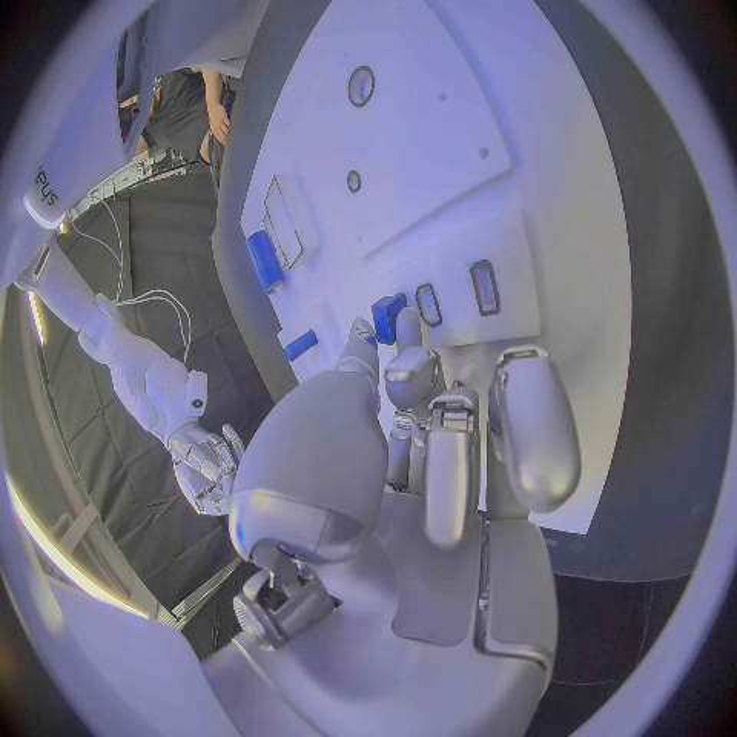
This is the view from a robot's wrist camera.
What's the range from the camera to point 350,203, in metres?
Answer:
0.128m or so.
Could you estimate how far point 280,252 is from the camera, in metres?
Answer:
I'd say 0.205m.
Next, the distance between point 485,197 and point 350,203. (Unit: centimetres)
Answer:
~9.0cm
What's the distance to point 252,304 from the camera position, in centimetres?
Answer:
About 39.6cm from the camera.
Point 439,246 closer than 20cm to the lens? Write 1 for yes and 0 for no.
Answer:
1
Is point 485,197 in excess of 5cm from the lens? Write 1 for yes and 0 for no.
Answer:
1
